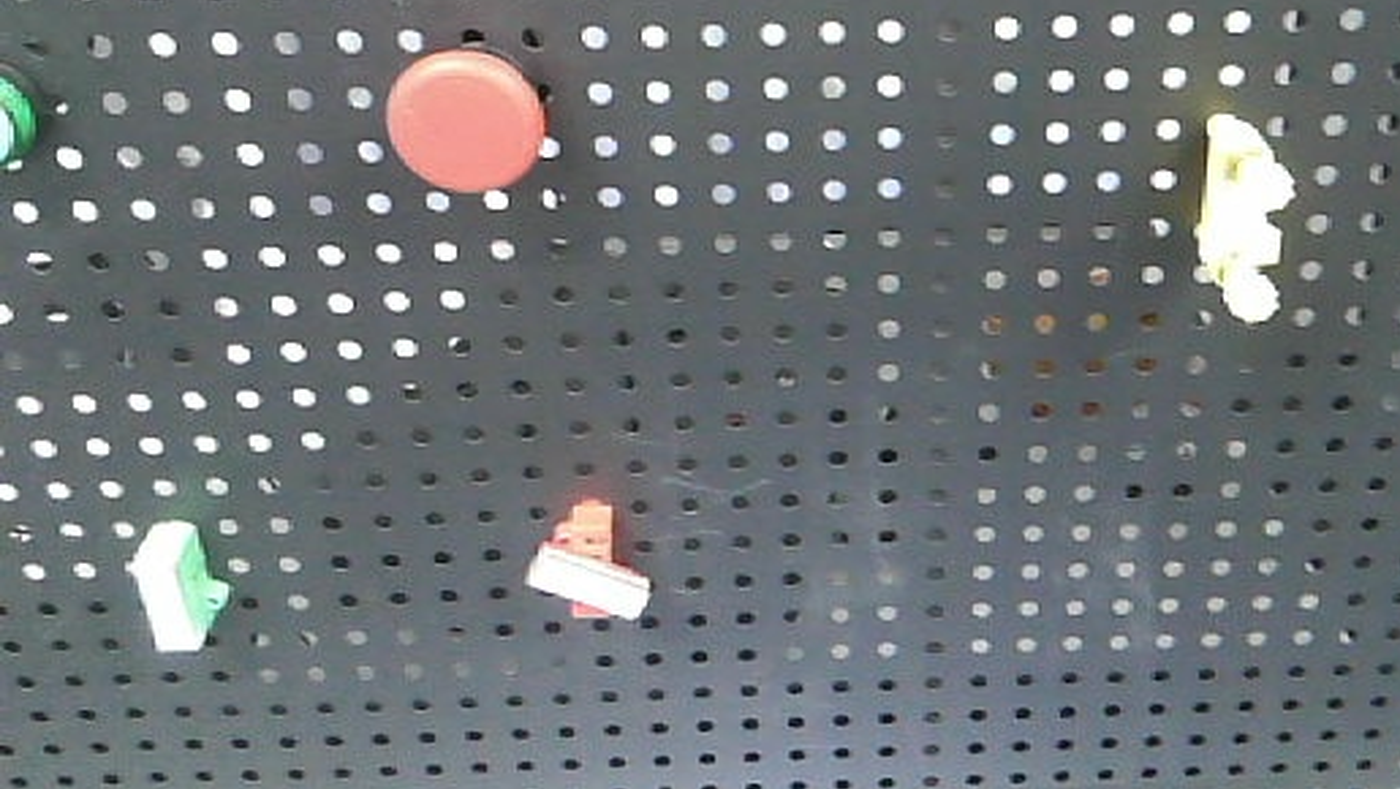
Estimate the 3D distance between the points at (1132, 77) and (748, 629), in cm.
22.6
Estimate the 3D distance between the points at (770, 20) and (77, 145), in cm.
19.0
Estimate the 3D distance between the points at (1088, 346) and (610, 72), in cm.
16.5
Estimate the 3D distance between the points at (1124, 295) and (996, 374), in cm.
4.6
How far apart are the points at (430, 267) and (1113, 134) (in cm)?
19.8
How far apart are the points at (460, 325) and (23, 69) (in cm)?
13.0
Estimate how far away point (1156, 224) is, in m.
0.390
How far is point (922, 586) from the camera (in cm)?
44.6
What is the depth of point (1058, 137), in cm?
37.6
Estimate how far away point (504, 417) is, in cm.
40.7
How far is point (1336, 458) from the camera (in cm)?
43.3
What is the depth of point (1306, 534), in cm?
44.5
